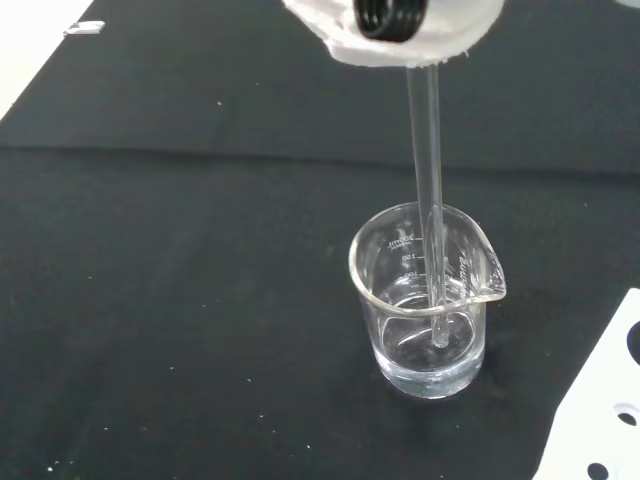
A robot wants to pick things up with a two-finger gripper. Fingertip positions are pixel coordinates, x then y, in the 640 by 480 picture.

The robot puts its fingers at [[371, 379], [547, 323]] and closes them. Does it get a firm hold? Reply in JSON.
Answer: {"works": false, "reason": "slips"}

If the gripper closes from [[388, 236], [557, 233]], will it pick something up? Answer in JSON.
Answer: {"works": false, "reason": "finger_hits_object"}

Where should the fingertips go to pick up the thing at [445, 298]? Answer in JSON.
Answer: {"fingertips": [[340, 290], [513, 279]]}

